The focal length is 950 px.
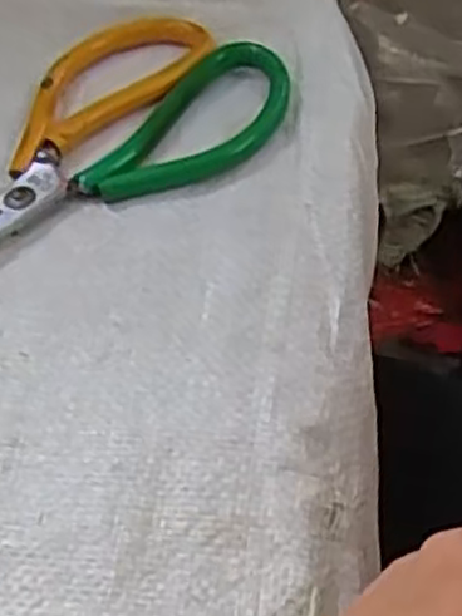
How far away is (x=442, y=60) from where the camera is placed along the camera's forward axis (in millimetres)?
953

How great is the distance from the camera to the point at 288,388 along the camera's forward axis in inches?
12.31

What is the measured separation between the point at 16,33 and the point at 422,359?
32.42 inches

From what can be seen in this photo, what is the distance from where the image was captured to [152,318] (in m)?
0.340

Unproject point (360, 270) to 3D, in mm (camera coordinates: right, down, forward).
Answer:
(48, -14, 351)

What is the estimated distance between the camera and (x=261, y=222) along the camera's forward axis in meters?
0.362

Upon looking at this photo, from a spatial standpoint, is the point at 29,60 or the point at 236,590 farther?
the point at 29,60

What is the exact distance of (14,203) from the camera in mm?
373

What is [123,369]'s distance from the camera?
0.326 m

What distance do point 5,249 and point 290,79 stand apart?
0.463ft

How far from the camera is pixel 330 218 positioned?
0.362 meters

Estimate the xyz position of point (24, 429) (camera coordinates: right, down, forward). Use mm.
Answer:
(-68, 40, 314)

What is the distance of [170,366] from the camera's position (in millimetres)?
324

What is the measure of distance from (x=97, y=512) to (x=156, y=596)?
34 millimetres

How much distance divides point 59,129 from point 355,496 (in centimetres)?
19.3

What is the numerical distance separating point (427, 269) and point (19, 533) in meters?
0.972

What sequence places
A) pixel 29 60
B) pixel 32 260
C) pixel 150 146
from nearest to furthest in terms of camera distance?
pixel 32 260
pixel 150 146
pixel 29 60

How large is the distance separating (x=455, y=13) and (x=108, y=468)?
75.5 cm

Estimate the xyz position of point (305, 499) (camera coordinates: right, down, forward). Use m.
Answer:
(0.023, 0.059, 0.287)

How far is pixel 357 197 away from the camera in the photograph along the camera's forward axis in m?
0.376

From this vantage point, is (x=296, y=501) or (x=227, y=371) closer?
(x=296, y=501)

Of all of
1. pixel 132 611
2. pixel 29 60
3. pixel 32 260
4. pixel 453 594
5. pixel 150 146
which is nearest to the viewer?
pixel 453 594

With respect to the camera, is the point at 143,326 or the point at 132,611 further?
the point at 143,326
